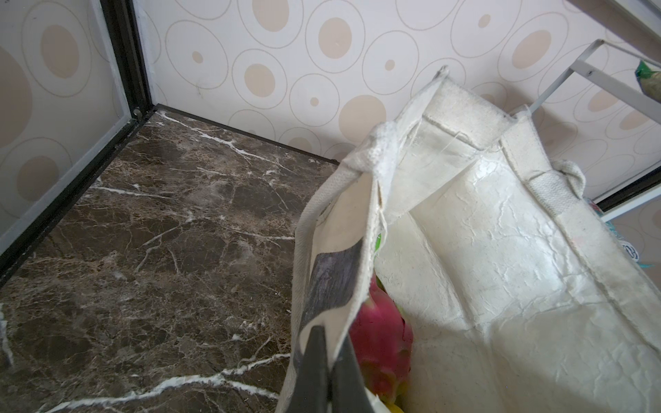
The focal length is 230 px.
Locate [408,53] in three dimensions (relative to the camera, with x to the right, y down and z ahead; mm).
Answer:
(149, -262, 421)

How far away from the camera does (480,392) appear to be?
0.801 ft

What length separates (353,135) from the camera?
21.26 inches

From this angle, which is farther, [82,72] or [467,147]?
[82,72]

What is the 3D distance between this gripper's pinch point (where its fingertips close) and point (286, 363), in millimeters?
226

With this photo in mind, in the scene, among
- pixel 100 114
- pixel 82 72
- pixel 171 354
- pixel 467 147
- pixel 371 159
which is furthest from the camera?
pixel 100 114

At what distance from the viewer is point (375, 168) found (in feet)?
0.357

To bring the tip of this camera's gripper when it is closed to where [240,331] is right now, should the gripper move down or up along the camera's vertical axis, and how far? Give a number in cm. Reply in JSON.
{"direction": "down", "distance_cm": 8.9}

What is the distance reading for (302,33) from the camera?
0.396 m

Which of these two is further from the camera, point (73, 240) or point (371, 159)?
point (73, 240)

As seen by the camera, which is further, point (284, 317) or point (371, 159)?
point (284, 317)

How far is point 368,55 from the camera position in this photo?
42.2 centimetres

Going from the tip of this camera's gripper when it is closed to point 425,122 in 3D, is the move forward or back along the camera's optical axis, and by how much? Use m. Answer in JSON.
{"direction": "forward", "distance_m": 0.086}

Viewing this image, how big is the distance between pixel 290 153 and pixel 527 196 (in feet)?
1.332

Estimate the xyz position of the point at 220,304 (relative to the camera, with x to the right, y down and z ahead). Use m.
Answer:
(-0.133, 0.113, 0.288)

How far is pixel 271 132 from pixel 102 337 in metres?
0.418

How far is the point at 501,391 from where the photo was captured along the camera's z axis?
23.6cm

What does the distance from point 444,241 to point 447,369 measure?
0.454 ft

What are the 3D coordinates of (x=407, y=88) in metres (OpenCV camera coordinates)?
(0.162, -0.224, 0.465)

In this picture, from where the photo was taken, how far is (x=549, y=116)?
1.667 ft

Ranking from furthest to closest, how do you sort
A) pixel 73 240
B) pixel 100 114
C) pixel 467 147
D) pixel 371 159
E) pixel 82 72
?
pixel 100 114
pixel 82 72
pixel 73 240
pixel 467 147
pixel 371 159

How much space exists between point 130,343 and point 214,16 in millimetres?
446

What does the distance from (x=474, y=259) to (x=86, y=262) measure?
1.455 feet

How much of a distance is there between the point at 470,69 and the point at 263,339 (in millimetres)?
553

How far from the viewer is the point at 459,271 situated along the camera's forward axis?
0.913 ft

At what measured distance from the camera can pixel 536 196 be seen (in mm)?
218

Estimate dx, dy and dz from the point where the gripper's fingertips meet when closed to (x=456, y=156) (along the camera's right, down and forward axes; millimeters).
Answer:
(113, -92, 106)
